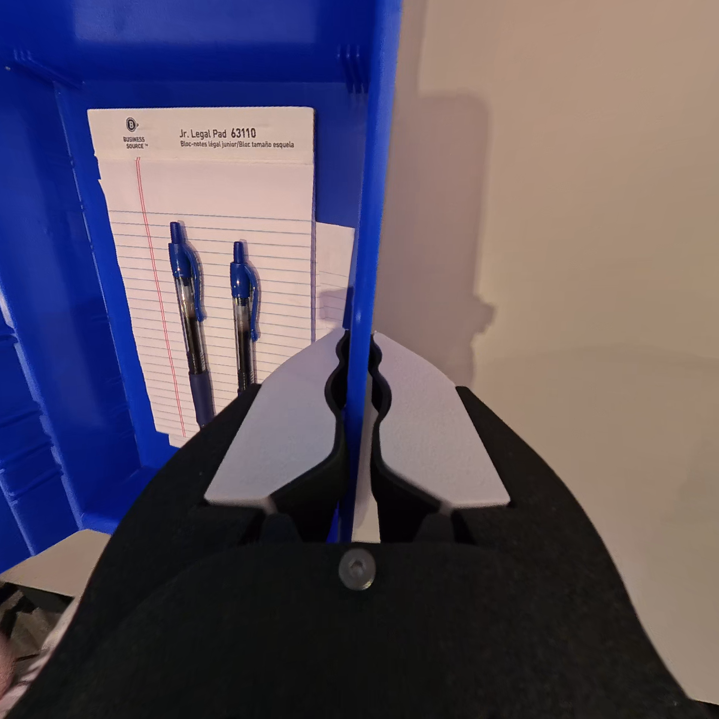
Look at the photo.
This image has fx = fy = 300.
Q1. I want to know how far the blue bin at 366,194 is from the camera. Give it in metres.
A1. 0.077

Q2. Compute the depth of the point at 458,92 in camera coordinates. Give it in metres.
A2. 0.135

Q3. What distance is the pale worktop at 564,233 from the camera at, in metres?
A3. 0.146

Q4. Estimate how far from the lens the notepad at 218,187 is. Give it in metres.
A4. 0.161

